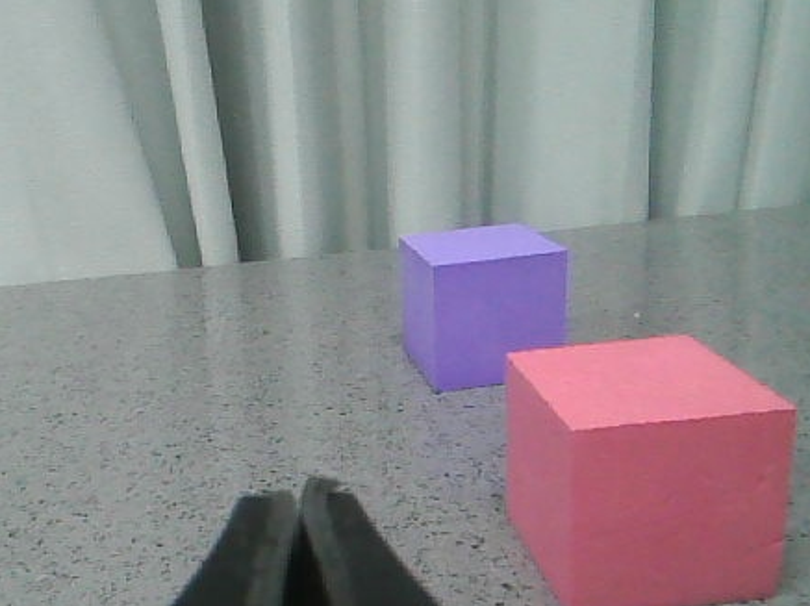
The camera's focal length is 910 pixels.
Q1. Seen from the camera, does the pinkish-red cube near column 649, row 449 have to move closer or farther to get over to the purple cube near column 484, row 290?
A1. farther

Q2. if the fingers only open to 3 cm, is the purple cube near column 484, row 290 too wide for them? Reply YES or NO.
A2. YES.

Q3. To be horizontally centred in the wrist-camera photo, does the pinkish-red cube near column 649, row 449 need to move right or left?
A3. left

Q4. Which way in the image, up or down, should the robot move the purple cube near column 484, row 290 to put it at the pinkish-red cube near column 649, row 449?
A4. down

